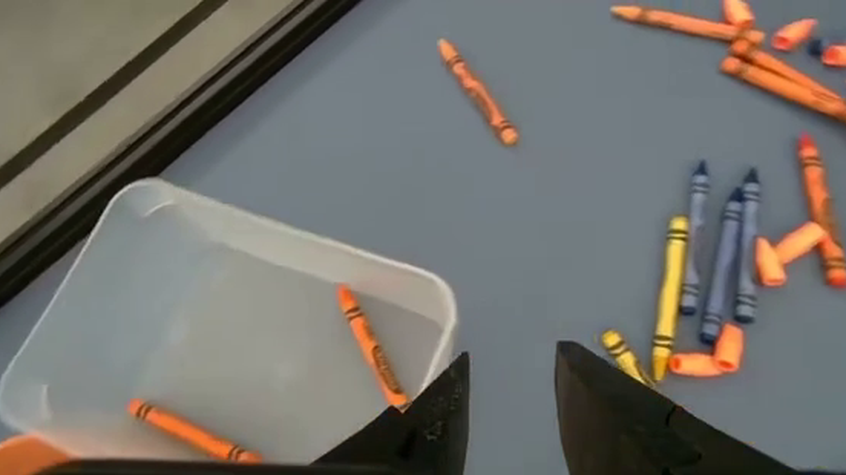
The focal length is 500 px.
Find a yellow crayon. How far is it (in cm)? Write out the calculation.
Position in the image: (668, 305)
Opposite edges: (658, 380), (680, 216)
Span in pixels = sqrt((680 - 658)^2 + (380 - 216)^2) = 165 px
True span: about 9.2 cm
Distance = focal length * true span / span in pixels = 500 * 9.2 / 165 = 27.9 cm
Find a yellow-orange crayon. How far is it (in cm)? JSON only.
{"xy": [471, 83], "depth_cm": 31.8}
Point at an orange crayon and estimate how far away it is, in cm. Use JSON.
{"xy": [376, 359], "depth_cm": 26.9}
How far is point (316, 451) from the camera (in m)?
0.263
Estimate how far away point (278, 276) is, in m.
0.294
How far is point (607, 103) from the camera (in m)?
0.310
